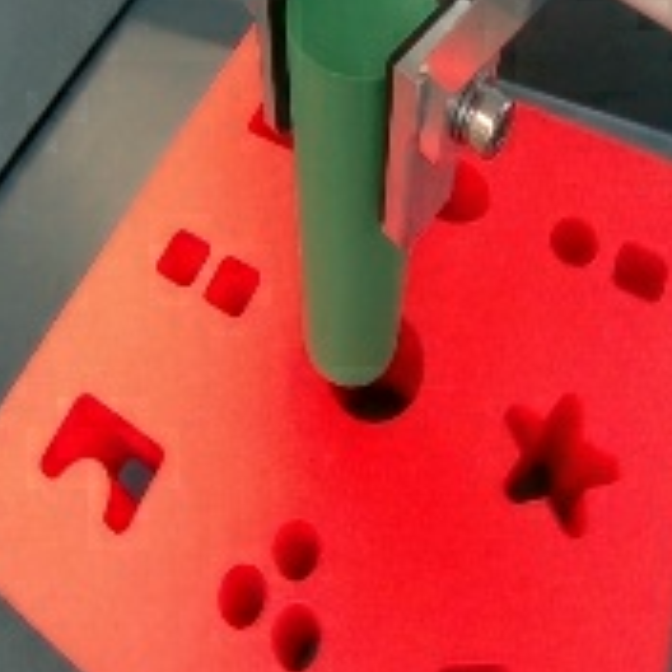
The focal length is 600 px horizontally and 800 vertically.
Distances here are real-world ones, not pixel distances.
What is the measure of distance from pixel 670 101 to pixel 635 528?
0.192 metres

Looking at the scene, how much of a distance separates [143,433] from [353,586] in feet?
0.278

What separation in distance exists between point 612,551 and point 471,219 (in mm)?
119

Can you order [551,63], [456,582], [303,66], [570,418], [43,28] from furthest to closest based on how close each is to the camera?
[43,28]
[551,63]
[570,418]
[456,582]
[303,66]

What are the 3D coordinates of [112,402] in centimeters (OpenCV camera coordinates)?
(-8.2, 1.8, 21.9)

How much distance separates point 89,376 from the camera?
0.224 metres

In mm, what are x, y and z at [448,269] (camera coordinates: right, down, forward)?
(43, -20, 231)

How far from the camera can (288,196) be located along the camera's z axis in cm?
25.0

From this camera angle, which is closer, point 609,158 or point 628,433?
point 628,433

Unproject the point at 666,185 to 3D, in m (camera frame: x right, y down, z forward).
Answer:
(0.133, -0.046, 0.238)

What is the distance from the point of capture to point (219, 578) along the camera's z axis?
0.193 metres

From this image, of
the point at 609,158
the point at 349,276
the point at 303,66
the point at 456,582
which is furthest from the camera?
the point at 609,158

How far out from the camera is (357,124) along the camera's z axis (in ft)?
0.405

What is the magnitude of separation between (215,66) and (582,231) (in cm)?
22.8

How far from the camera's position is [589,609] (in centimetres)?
18.3

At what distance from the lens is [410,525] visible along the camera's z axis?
196 millimetres

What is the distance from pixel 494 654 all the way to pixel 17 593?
0.496 ft

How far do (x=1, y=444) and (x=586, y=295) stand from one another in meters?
0.219

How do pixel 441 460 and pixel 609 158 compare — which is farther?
pixel 609 158

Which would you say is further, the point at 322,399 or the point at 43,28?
the point at 43,28

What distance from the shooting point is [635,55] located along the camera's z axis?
0.298 meters

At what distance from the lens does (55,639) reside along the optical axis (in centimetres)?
19.0

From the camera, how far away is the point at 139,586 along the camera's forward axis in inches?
7.64
